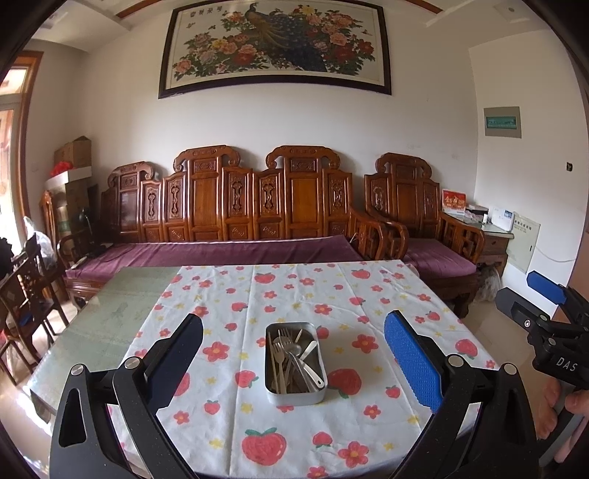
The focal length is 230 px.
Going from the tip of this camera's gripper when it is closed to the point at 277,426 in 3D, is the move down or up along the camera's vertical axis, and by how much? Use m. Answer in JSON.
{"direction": "down", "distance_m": 0.297}

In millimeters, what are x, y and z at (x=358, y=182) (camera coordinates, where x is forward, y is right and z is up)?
(1608, 487, 514)

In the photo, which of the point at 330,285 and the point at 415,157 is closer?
the point at 330,285

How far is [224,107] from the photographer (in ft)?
4.416

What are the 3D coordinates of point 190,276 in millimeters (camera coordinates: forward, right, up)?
(855, -422, -104)

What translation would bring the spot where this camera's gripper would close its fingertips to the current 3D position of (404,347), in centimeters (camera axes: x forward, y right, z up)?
(-4.0, 5.2, -1.1)

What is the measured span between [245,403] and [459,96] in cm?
259.9

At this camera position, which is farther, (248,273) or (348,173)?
(348,173)

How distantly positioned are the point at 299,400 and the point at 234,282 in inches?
21.09

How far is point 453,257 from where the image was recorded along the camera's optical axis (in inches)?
48.57

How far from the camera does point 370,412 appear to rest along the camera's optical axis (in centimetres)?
35.2

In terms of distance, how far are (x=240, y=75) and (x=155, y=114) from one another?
2.409 feet

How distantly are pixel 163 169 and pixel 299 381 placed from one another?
1.722 meters

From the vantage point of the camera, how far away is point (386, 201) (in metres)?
1.581

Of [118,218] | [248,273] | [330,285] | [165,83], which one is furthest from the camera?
[118,218]

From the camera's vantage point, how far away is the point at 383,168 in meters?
1.540

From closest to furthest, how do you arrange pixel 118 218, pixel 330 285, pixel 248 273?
1. pixel 330 285
2. pixel 248 273
3. pixel 118 218

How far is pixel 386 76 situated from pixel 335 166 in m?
0.906

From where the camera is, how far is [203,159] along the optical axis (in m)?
1.441

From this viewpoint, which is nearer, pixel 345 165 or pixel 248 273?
pixel 248 273

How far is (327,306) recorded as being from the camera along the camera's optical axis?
2.285ft

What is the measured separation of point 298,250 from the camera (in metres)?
1.374

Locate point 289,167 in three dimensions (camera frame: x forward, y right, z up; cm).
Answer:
(150.1, -3.2, 57.8)

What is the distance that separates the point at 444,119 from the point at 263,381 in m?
2.237

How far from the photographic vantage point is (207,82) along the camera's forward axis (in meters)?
1.238

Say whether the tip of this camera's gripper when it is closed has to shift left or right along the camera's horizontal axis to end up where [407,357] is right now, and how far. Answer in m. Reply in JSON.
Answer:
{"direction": "right", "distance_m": 0.052}

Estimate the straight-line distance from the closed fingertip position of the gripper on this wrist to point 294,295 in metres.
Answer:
0.637
